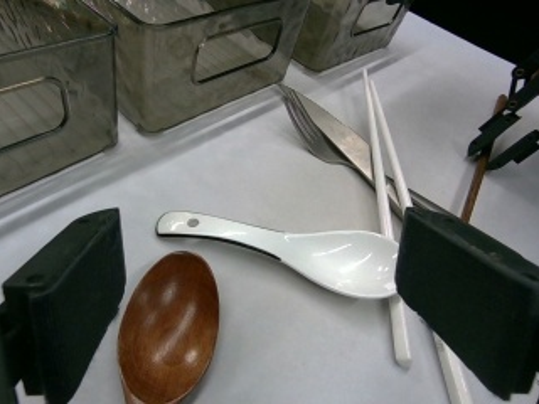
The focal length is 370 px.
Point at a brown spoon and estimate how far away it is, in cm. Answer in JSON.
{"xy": [170, 315], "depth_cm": 15.6}
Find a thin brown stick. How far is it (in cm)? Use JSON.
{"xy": [480, 164], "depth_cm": 29.2}
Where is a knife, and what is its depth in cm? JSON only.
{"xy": [349, 145], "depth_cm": 26.9}
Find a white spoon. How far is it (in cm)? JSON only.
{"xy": [344, 260], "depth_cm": 19.9}
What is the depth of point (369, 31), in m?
0.350
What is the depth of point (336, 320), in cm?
18.6
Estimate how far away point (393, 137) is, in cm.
30.3
